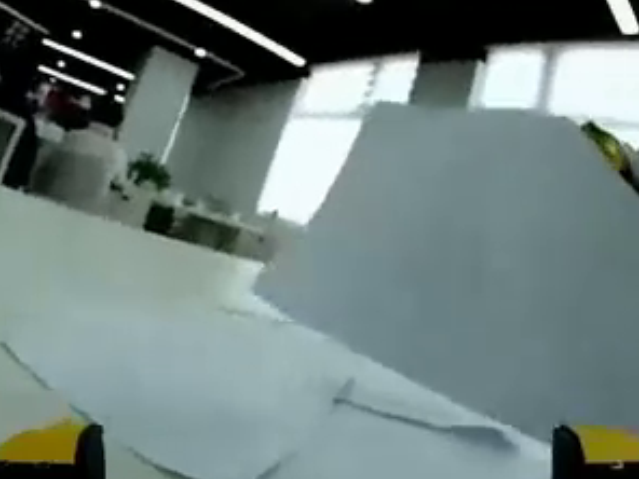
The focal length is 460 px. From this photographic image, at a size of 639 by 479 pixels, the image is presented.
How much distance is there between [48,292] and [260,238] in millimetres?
3483

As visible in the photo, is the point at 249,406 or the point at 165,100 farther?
the point at 165,100

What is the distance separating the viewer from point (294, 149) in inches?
188.13

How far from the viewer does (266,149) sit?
5191 mm

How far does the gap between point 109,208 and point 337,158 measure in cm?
222.6

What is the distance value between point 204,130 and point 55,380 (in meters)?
6.68

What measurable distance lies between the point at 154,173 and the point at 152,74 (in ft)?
8.39

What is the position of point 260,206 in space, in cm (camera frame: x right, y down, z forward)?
(-65.1, -36.6, 497.4)

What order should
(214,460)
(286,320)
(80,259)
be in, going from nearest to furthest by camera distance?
(214,460), (80,259), (286,320)

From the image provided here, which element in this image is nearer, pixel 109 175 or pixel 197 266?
pixel 197 266

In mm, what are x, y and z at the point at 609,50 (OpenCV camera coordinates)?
(1966, -1253, 2424)

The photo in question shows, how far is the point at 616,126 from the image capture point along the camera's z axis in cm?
234.3

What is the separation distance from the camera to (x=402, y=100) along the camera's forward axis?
12.479 feet

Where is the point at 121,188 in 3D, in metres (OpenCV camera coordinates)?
(-1.287, -0.322, 2.760)

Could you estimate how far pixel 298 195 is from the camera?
4.53m

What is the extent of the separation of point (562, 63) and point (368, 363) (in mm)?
3063

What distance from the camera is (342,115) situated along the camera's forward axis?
4350mm

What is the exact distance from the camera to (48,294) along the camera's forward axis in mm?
341

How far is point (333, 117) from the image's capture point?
174.87 inches

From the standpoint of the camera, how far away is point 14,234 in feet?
1.60

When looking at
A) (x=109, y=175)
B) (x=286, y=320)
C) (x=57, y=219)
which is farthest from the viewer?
(x=109, y=175)

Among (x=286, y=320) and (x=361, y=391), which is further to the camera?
(x=286, y=320)

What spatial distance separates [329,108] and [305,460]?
14.882ft
